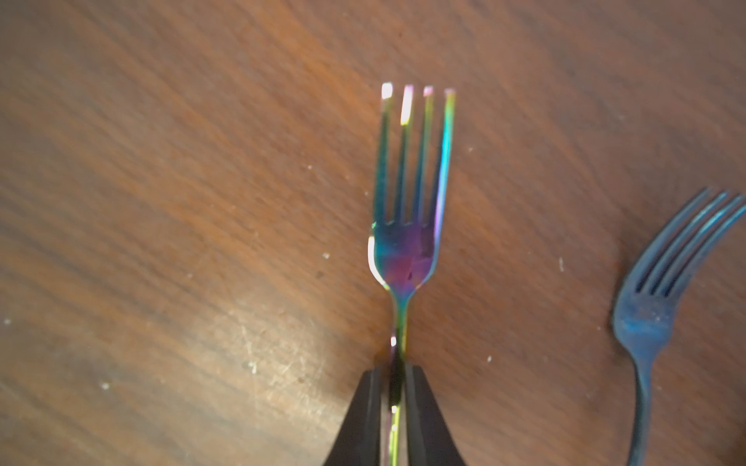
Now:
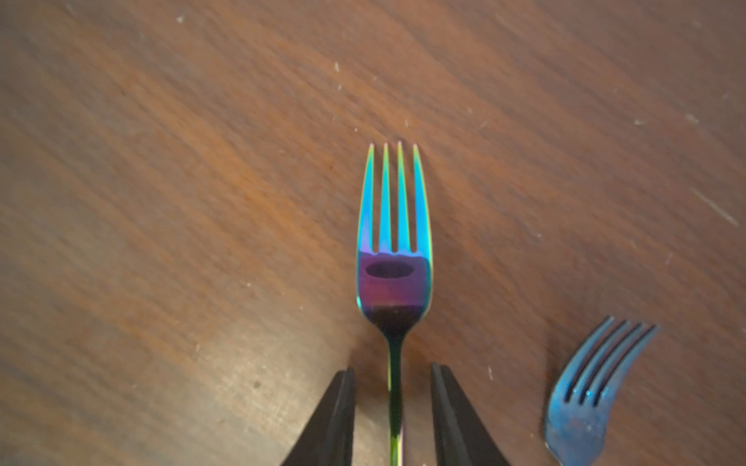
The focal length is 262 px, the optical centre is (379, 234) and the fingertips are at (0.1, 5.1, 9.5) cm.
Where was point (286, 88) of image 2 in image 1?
out of view
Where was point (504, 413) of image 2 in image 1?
[572, 305]
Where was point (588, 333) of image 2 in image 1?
[663, 223]
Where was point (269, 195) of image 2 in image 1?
[330, 65]
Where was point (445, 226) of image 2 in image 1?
[522, 105]
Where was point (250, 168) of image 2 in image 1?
[309, 33]
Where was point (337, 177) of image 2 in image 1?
[407, 46]
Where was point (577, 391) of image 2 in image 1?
[649, 282]
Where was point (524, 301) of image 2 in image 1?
[601, 189]
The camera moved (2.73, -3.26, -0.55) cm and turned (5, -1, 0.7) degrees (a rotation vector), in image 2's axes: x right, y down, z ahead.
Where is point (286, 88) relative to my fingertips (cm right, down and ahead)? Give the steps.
In image 1: out of view, so can't triangulate
Estimated depth: about 10.4 cm
Right of the camera: about -3.7 cm
Down from the camera: about -5.4 cm
Offset = (right, down, depth) - fingertips = (-3.7, -5.4, 10.4) - (0.1, 5.1, 9.5) = (-3.8, -10.5, 0.9) cm
Would the fingertips close on that exact spot? no
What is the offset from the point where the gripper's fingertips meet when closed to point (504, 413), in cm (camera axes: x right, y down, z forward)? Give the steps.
In image 1: (572, 305)
Lens distortion: small
With the camera's turn undone = (572, 305) rotated by (-5, 1, -0.7) degrees = (586, 329)
Disparity in y = 329 - 413 = -84 px
Pixels from centre = 329 - 234 = 95 px
Depth = (focal length * move down - pixels from centre * move ahead) / disparity = (262 * (-3.26) - 95 * (-0.55)) / (-84) = (-854.12 - (-52.25)) / (-84) = -801.87 / (-84) = 9.5 cm
Right of the camera: about 4.6 cm
Down from the camera: about 6.1 cm
Offset = (right, down, depth) - fingertips = (4.6, 6.1, 9.5) - (0.1, 5.1, 9.5) = (4.5, 1.0, 0.0) cm
Would the fingertips close on that exact spot? maybe
